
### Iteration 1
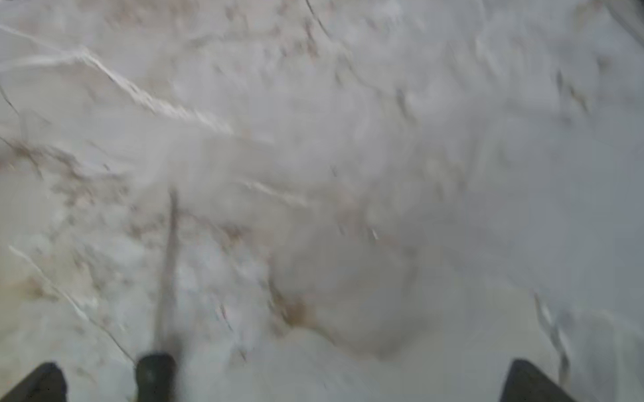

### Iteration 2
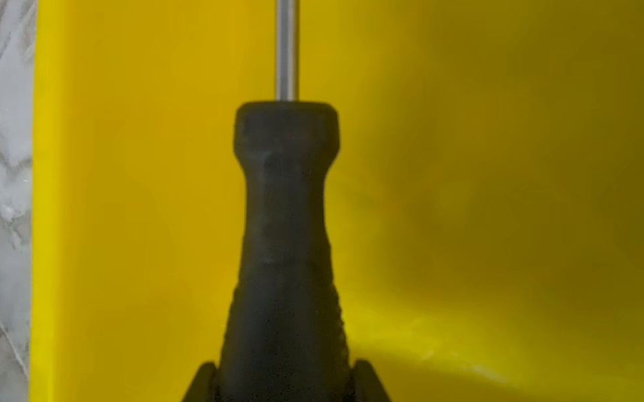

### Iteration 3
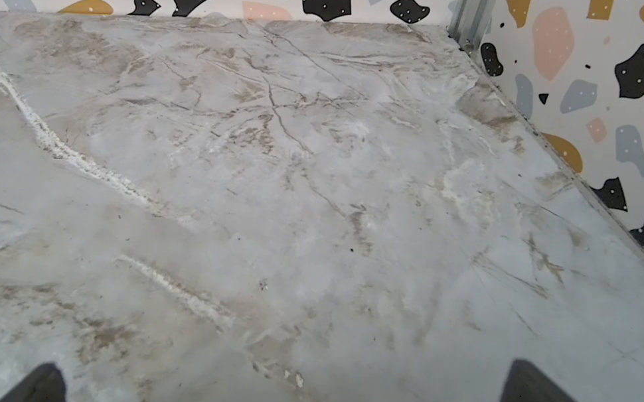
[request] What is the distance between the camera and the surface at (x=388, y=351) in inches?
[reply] ~8.7 in
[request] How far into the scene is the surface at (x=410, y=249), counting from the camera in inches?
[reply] ~10.4 in
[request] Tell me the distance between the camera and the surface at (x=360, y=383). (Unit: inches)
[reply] ~8.3 in
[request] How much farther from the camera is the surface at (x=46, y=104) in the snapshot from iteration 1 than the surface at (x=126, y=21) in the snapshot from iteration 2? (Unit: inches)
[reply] 10.2 in
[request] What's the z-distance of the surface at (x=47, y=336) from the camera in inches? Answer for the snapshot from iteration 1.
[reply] ~10.7 in
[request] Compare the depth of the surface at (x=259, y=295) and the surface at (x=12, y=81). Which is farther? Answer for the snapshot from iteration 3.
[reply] The surface at (x=12, y=81)
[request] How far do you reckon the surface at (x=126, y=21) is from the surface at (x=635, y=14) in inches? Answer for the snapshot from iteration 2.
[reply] ~4.7 in
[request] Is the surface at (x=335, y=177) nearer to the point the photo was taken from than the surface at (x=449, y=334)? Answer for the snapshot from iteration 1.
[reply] No
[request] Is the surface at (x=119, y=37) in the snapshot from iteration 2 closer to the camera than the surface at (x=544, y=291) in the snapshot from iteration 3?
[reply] Yes
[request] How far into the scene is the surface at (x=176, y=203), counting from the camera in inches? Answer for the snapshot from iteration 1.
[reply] ~11.9 in
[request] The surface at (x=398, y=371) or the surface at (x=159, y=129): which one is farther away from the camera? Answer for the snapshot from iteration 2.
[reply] The surface at (x=398, y=371)
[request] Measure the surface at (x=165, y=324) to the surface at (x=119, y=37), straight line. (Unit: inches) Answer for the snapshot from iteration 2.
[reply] ~2.8 in
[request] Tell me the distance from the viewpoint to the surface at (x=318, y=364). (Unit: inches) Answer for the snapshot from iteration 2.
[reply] ~3.1 in
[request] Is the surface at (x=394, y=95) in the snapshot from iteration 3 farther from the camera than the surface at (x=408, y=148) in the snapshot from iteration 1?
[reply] Yes
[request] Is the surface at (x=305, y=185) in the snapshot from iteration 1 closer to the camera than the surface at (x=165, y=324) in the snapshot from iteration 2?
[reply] No
